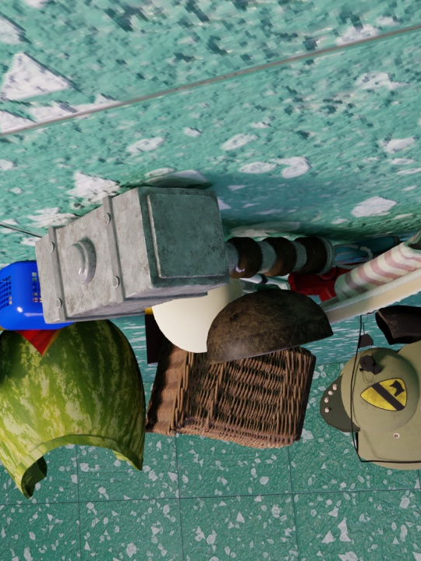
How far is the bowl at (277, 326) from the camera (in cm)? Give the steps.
Edge pixels: (206, 344), (326, 314)
Physical span ≈ 11.7 cm
Span in the image = sqrt((326 - 206)^2 + (344 - 314)^2) = 124 px
Focal length ≈ 720 px
Distance from the camera = focal length * physical span / span in the image = 720 * 11.7 / 124 = 67.9 cm
